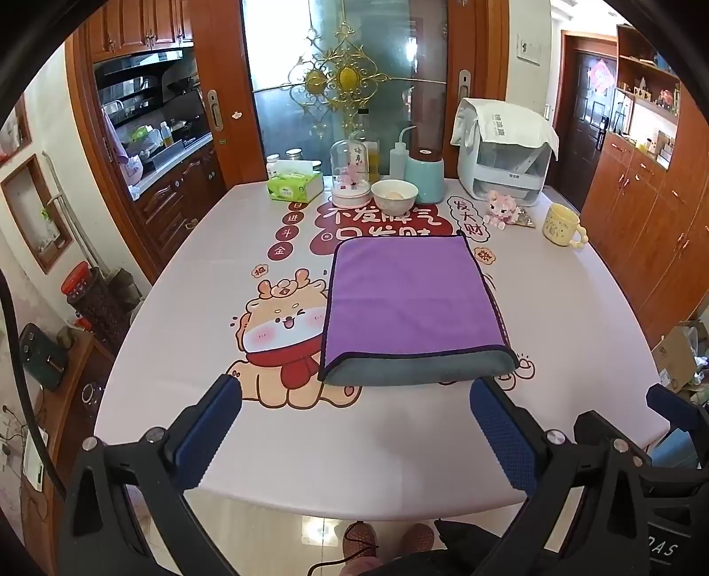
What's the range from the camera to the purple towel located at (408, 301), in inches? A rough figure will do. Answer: About 18 in.
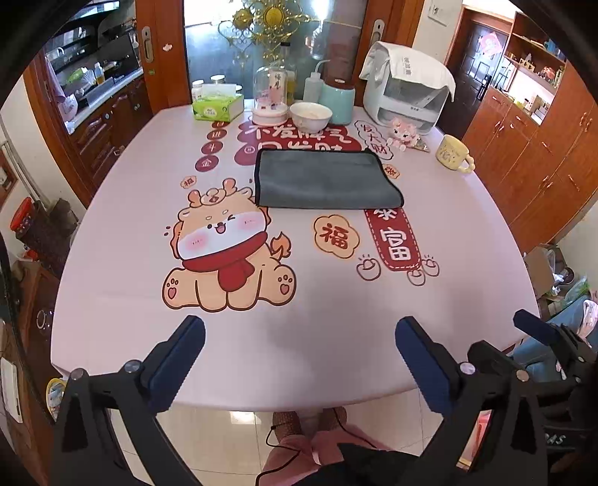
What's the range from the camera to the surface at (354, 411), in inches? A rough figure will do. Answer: About 33 in.
